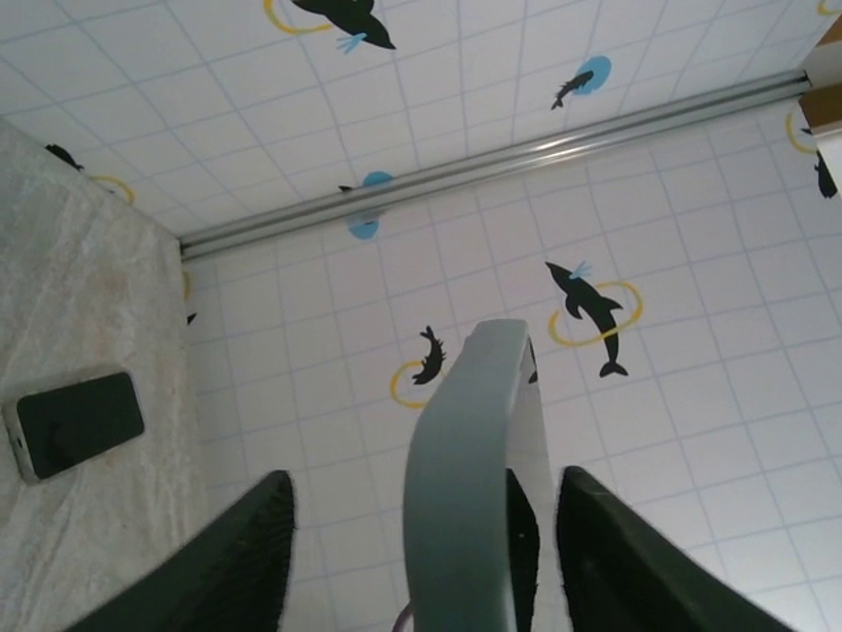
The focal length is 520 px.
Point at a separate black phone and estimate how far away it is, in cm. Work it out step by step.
Pixel: (62, 427)
Edge pixels: (64, 386), (86, 460)
Size in the image = sqrt((86 - 64)^2 + (460 - 386)^2) = 77 px
Physical size ≈ 6.8 cm
Distance = focal length * physical size / size in the image = 520 * 6.8 / 77 = 45.9 cm
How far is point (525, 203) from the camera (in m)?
0.773
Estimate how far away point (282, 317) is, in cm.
77.8
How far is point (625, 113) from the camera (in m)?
0.752
